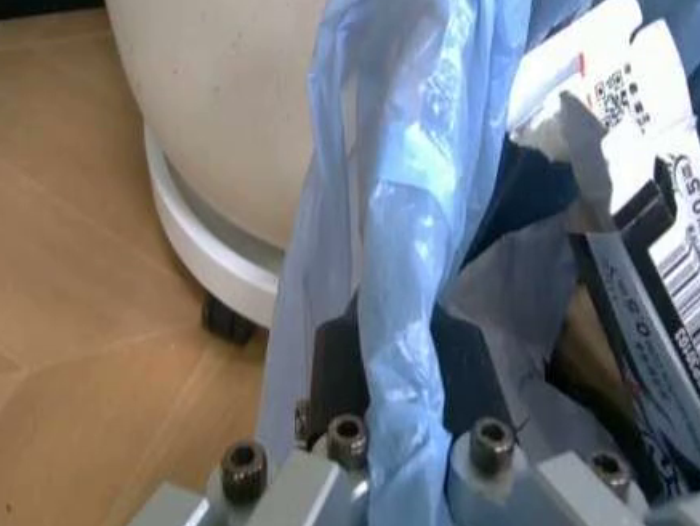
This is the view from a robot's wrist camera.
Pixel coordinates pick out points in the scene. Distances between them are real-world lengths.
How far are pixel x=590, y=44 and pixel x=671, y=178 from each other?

36 mm

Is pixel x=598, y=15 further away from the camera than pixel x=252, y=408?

No

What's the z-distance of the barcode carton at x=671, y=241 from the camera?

146 mm

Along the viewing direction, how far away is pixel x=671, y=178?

146 mm

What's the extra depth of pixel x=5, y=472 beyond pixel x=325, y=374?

347 mm

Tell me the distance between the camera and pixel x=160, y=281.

575 mm

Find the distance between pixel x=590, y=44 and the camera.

144 mm

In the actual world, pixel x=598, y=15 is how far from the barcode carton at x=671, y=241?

51 mm

